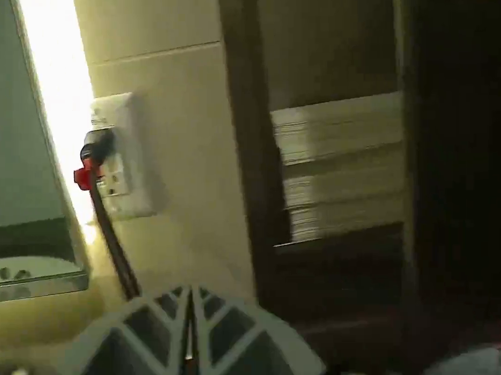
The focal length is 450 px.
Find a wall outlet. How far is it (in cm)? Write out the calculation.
Pixel: (123, 174)
Edges: (112, 95), (129, 217)
Size in the image = sqrt((129 - 112)**2 + (217 - 95)**2) = 123 px
True size ~ 11.9 cm
Depth = focal length * true size / size in the image = 450 * 11.9 / 123 = 43.5 cm
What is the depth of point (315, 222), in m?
0.473
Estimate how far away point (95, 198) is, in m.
0.335
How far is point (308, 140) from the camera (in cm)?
44.4
